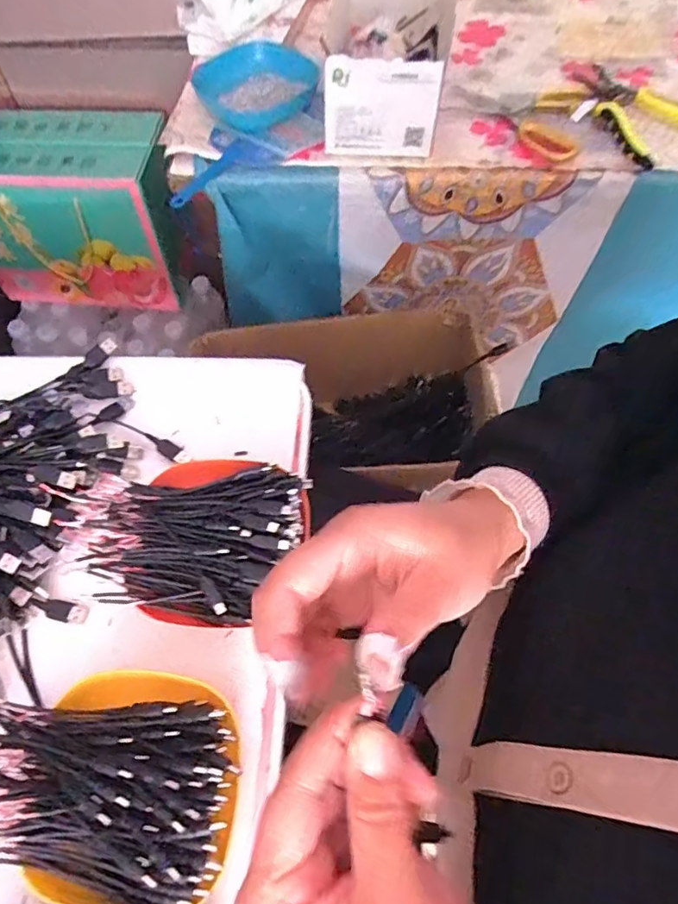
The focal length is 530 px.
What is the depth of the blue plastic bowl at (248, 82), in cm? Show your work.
Edge pixels: (190, 80), (319, 80)
Actual span ≈ 15.6 cm
Span in pixels = 319 - 190 = 129 px
Depth = focal length * actual span / span in pixels = 530 * 15.6 / 129 = 64.1 cm
